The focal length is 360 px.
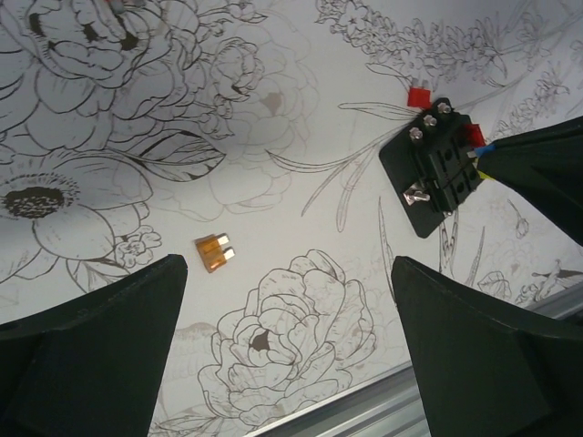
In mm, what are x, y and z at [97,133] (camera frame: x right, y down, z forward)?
(-93, -41, 169)

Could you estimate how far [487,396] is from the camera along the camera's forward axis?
0.078 metres

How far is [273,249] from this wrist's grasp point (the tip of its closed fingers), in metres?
0.078

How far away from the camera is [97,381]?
0.270ft

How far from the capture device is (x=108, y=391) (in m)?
0.087

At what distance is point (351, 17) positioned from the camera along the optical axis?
8.38 inches

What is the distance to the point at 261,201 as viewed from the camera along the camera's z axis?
216mm

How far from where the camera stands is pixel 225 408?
241 mm

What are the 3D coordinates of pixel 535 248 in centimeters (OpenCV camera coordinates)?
(25.5, 3.1, 37.0)

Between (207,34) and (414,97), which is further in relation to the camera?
(414,97)

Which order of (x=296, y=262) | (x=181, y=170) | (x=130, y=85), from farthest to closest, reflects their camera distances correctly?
(x=296, y=262)
(x=181, y=170)
(x=130, y=85)

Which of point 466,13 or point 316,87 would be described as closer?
point 316,87

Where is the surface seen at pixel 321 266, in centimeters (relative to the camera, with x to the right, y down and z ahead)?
(2.0, 3.2, 24.8)

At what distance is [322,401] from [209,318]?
0.422ft

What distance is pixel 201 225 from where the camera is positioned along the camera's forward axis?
7.98 inches

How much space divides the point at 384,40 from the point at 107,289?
21.6cm

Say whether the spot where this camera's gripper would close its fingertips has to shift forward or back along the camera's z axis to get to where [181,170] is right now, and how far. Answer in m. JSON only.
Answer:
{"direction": "forward", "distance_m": 0.041}

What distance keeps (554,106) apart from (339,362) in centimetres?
30.2

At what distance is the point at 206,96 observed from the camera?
18.7 centimetres

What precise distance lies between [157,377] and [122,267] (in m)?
0.088

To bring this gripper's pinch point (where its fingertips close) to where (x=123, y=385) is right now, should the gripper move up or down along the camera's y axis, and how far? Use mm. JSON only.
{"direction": "down", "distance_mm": 27}

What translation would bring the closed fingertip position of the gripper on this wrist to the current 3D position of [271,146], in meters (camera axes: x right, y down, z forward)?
(-0.006, -0.061, 0.060)

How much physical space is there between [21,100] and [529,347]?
19.8 cm

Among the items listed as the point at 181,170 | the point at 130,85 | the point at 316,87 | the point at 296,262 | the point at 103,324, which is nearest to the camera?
the point at 103,324

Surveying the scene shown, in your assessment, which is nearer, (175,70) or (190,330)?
(175,70)

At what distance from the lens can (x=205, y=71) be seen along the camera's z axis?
0.184 metres

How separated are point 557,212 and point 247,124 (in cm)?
18.3
